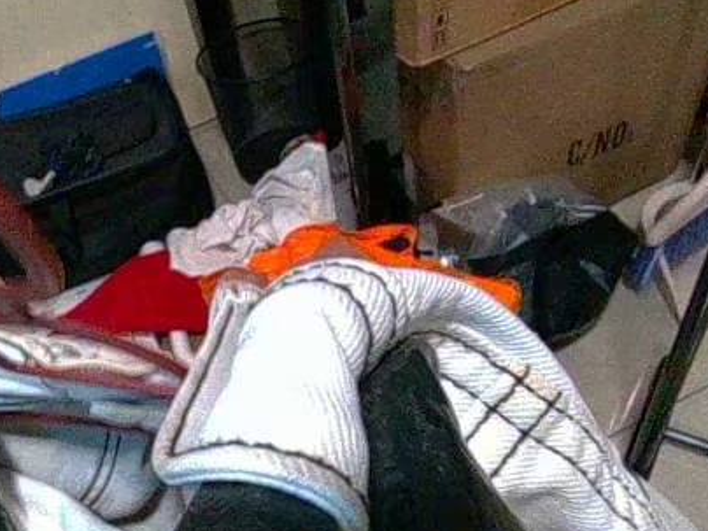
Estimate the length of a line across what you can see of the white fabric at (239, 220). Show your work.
Actual span ≈ 29.7 cm
Opposite edges: (171, 254), (330, 176)
Apparent span = √((330 - 171)² + (254 - 176)²) = 177 px
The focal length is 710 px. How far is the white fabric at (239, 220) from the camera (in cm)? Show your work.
Depth = focal length × actual span / apparent span = 710 × 29.7 / 177 = 119.1 cm
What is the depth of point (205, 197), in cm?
133.8
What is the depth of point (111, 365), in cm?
27.3
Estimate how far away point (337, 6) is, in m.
0.804
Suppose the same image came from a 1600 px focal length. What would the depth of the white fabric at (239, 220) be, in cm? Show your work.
Depth = focal length × actual span / apparent span = 1600 × 29.7 / 177 = 268.5 cm
